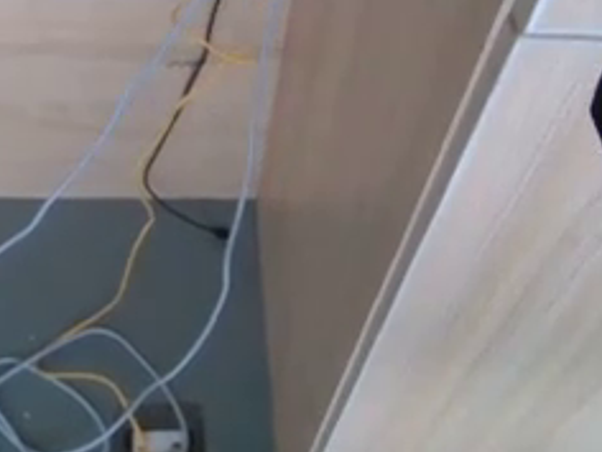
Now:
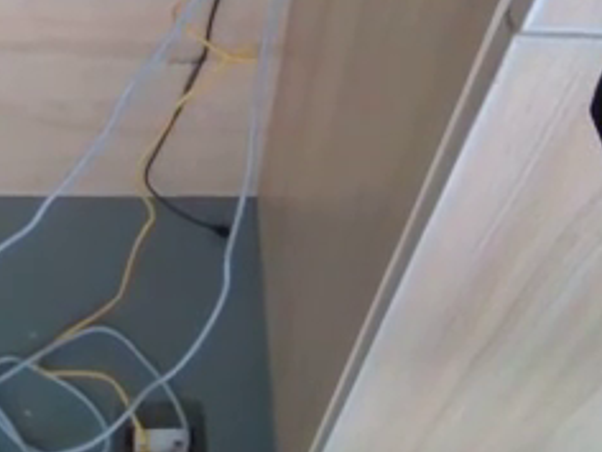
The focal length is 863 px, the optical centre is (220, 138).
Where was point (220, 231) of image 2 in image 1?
[219, 233]
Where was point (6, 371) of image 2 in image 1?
[4, 373]
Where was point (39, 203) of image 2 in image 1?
[39, 204]
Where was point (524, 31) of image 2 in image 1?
[527, 33]
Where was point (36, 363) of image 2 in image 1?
[35, 365]
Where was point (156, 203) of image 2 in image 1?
[155, 205]
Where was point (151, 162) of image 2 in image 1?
[151, 164]
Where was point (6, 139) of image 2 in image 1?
[5, 140]
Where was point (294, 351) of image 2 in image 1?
[294, 353]
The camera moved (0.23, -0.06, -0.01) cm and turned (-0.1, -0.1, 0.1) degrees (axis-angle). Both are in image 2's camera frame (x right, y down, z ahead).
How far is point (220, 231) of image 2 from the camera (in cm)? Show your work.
Match in image 1: (219, 233)
Lens distortion: small
Corrected for the turn = (219, 233) rotated by (0.1, 0.1, -0.1) degrees = (221, 231)
Shift in x = 221 - 220 = 1 px, too small to triangulate
Depth by eye ≈ 131.9 cm
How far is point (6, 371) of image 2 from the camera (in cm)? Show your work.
Match in image 1: (4, 373)
Lens distortion: small
Corrected for the turn = (4, 373) rotated by (0.1, 0.1, -0.1) degrees = (6, 372)
Shift in y = 372 - 371 = 1 px, too small to triangulate
Depth by eye ≈ 117.7 cm
